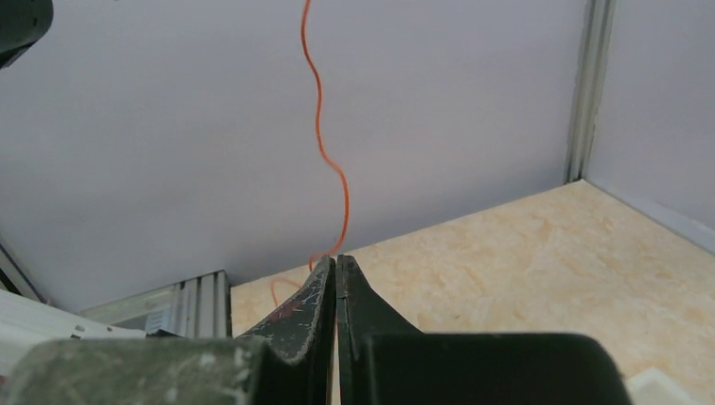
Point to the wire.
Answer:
(318, 121)

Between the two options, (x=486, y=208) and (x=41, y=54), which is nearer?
(x=41, y=54)

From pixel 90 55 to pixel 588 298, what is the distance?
74.5 cm

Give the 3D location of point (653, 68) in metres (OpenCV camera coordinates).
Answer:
(0.465, -0.211, 0.642)

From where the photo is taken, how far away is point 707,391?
439 millimetres

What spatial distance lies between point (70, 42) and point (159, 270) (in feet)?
1.229

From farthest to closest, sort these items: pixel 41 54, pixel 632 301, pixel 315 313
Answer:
pixel 632 301 → pixel 41 54 → pixel 315 313

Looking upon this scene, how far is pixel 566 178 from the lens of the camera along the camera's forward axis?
0.858 m

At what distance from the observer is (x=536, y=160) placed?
0.817 meters

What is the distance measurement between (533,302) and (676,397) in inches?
8.49

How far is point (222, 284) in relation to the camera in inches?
27.67

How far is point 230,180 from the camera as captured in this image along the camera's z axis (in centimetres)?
65.7

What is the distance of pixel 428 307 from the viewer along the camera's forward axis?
59.3 centimetres

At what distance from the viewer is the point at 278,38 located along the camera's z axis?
0.578 meters

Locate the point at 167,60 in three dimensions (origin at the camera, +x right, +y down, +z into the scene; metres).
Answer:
(-0.260, -0.194, 0.549)

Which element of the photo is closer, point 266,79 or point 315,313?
point 315,313

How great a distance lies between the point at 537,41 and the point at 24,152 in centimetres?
80.9

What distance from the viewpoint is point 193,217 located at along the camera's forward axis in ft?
2.193
